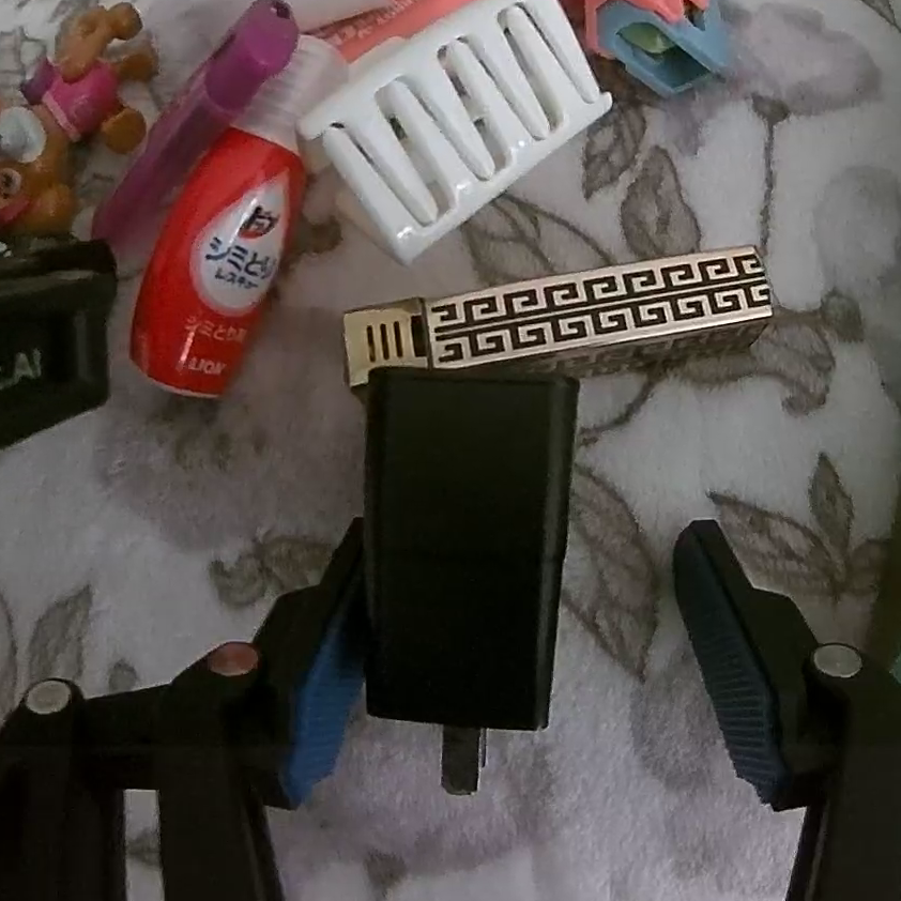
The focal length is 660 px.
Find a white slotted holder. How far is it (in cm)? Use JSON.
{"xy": [464, 133], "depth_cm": 10.4}
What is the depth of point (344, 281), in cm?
13.9
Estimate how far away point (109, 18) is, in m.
0.135
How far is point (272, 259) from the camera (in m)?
0.125
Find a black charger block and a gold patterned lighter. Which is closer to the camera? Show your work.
Black charger block: at (464, 539), depth ~ 8.5 cm
Gold patterned lighter: at (561, 320), depth ~ 11.5 cm
Depths: 8.5 < 11.5
Answer: black charger block
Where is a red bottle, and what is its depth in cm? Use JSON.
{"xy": [224, 261], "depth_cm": 11.5}
